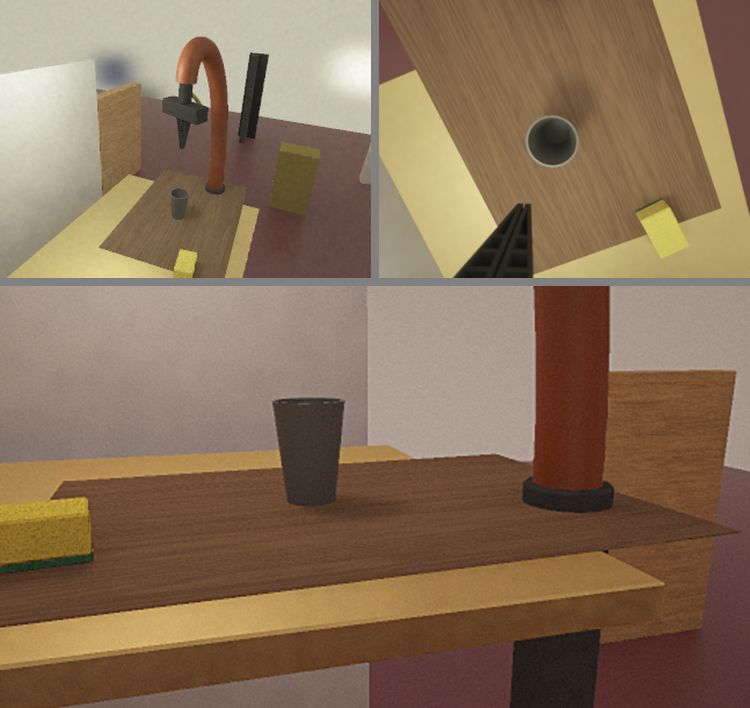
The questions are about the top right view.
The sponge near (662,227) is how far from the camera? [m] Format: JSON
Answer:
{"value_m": 0.388}
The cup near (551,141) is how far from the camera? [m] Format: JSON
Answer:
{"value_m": 0.401}
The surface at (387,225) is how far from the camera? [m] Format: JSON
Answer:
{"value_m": 0.562}
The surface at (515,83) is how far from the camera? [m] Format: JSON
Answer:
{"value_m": 0.388}
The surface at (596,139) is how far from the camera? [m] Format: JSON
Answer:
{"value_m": 0.402}
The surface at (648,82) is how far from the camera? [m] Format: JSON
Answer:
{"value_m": 0.381}
